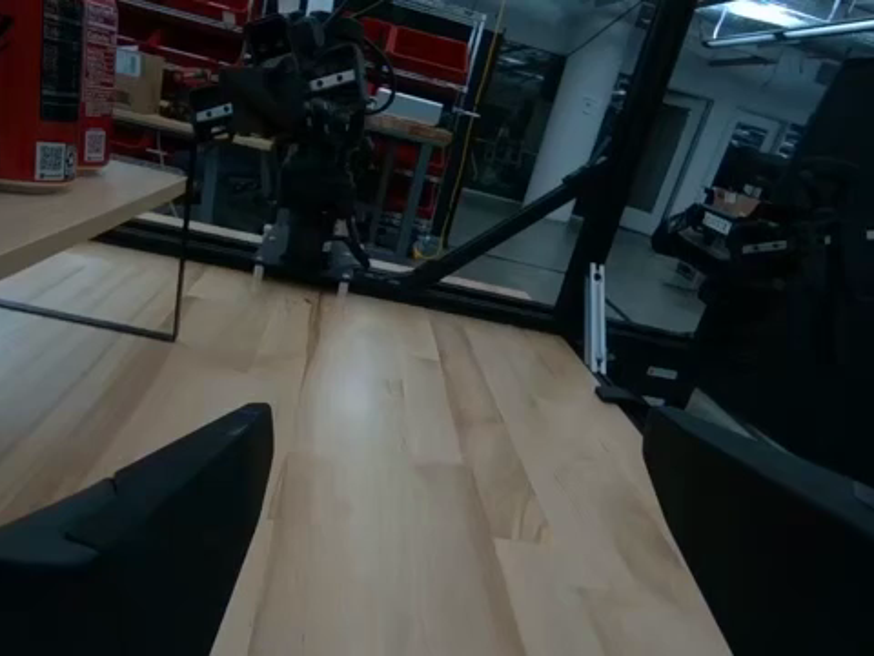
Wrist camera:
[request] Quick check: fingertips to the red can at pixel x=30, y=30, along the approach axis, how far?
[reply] approx. 0.226 metres
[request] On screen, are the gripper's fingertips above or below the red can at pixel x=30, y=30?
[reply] below
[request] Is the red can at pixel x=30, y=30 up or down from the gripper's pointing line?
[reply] up
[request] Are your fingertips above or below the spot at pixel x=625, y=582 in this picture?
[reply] above
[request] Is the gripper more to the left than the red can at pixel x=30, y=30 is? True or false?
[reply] false
